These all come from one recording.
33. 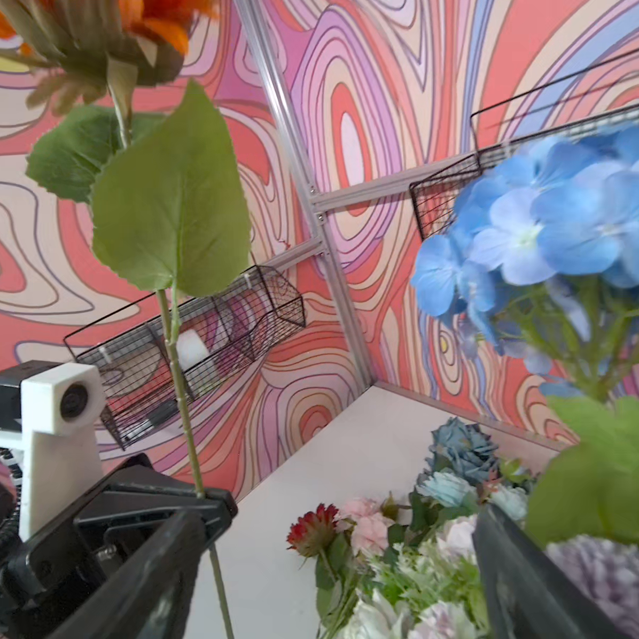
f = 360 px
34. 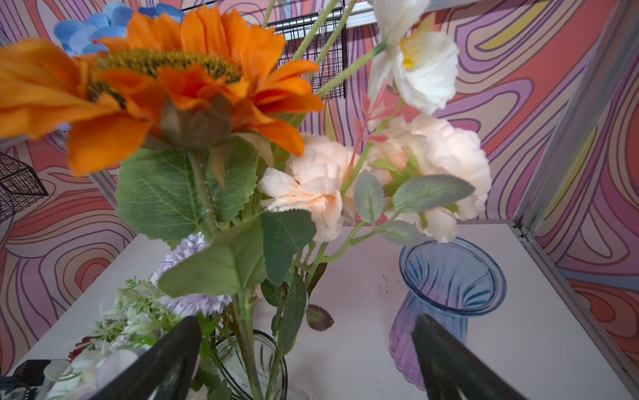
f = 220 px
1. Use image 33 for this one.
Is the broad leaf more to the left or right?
left
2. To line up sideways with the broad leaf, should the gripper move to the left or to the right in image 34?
right
